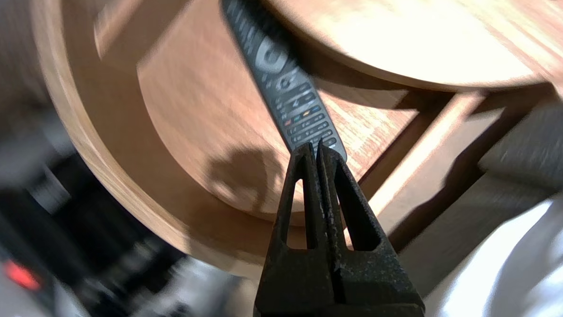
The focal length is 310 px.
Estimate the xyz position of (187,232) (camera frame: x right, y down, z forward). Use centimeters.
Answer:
(-6.8, 5.4, 22.1)

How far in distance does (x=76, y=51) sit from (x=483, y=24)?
0.303 metres

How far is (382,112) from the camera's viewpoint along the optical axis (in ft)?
1.051

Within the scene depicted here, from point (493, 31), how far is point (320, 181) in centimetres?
19.0

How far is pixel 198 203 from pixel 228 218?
3.3cm

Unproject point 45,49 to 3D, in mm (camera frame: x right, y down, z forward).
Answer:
(-174, -80, 223)

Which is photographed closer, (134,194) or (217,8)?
(134,194)

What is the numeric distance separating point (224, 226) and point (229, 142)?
0.094 meters

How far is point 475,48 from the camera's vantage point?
20.8 centimetres

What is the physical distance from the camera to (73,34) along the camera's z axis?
0.787 feet

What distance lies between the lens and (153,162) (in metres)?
0.287

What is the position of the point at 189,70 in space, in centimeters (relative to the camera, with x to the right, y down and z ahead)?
(-9.8, -9.4, 32.6)

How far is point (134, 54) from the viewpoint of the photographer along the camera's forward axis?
30.9 cm

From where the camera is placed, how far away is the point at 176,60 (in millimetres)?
327

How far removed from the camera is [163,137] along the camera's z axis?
0.328 metres

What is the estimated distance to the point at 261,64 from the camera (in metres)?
0.302

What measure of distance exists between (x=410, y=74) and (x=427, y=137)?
7.4 cm

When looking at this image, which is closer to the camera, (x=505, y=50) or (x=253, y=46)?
(x=505, y=50)

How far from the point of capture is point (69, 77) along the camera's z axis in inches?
8.85

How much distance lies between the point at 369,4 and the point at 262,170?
0.186 m

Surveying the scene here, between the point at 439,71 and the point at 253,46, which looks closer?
the point at 439,71
